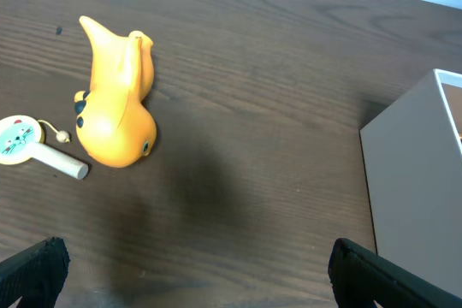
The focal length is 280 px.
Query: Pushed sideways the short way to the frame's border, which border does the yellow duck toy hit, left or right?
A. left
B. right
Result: A
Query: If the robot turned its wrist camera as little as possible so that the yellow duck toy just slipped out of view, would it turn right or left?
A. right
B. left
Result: A
